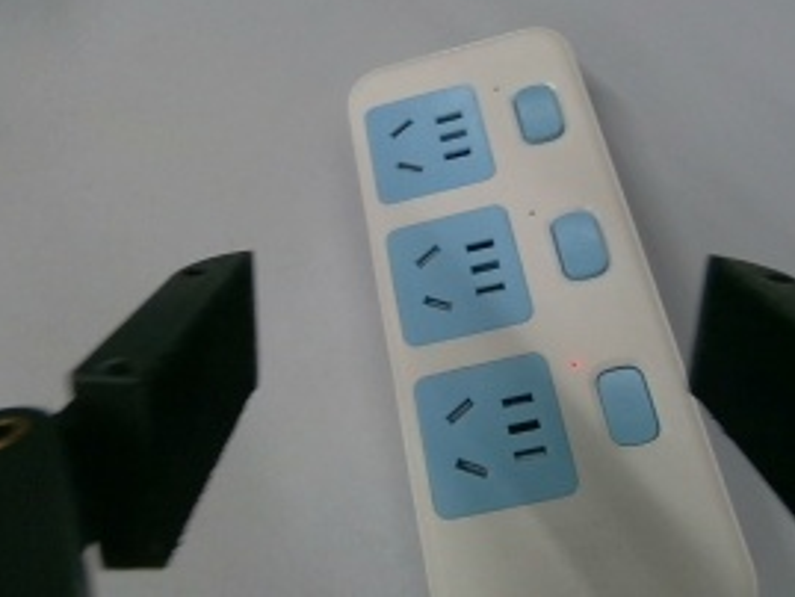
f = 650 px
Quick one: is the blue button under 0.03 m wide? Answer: Yes.
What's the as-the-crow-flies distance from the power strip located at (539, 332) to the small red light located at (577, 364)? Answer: Roughly 0.012 m in a straight line.
